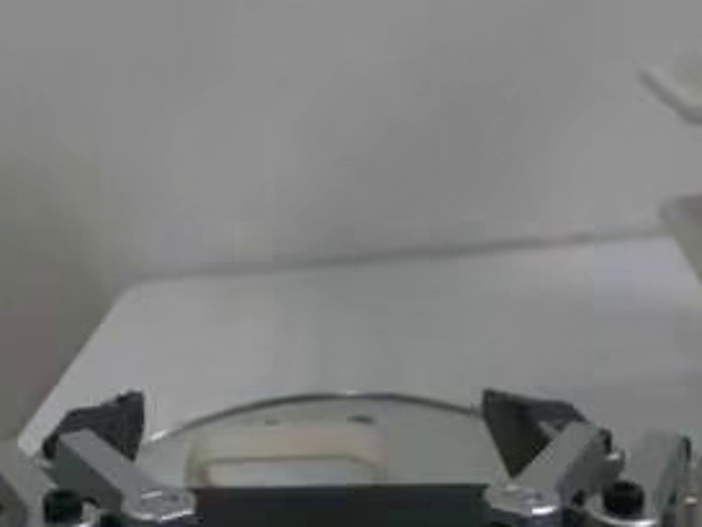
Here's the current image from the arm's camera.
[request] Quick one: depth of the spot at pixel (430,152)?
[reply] approx. 681 mm
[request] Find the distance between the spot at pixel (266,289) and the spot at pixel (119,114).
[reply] approx. 189 mm
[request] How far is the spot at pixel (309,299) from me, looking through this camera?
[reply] approx. 649 mm
